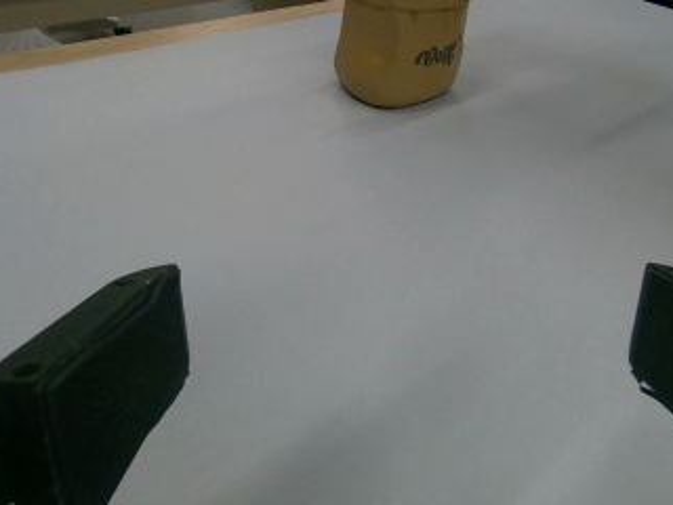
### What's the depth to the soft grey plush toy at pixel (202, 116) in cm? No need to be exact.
not in this picture

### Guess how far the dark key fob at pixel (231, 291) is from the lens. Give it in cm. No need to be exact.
not found

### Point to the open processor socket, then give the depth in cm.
no open processor socket in this image

### Depth check: which is nearer the camera, the surface at (488, 45) or the surface at (282, 152)?
the surface at (282, 152)

